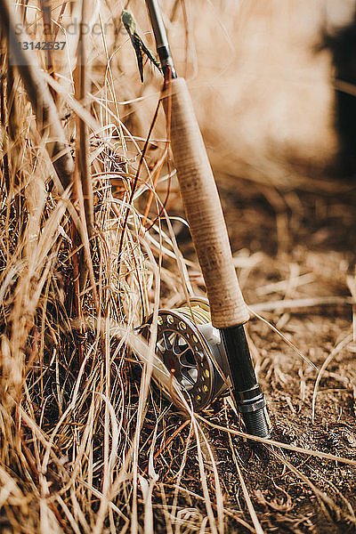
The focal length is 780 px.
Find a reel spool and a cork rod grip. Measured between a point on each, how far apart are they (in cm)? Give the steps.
Reel spool: pixel (192, 351), depth ≈ 56.7 cm
Cork rod grip: pixel (203, 210), depth ≈ 53.4 cm
Gap across the image ≈ 10.1 cm
Depth gap = 56.7 − 53.4 = 3.3 cm
Straight-line distance = √(gap across the image² + depth gap²) = √(10.1² + 3.3²) = 10.6 cm
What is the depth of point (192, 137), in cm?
53.2
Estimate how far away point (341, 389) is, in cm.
65.8
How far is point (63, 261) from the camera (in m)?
0.561
